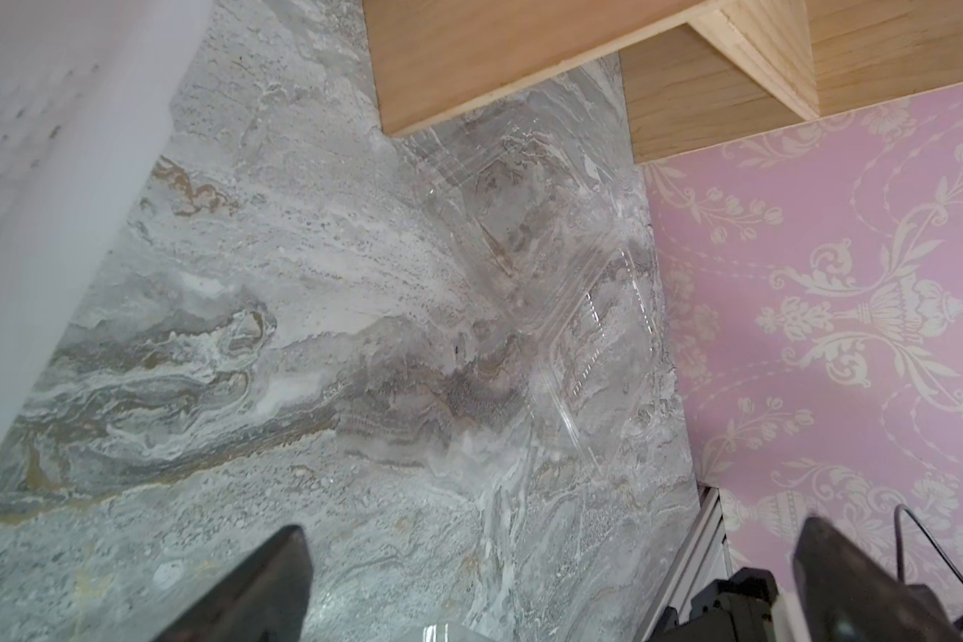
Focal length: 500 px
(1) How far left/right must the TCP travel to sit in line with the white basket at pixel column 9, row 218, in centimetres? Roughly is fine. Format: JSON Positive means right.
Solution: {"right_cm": -13}
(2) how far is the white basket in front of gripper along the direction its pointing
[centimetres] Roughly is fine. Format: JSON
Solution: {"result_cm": 5}
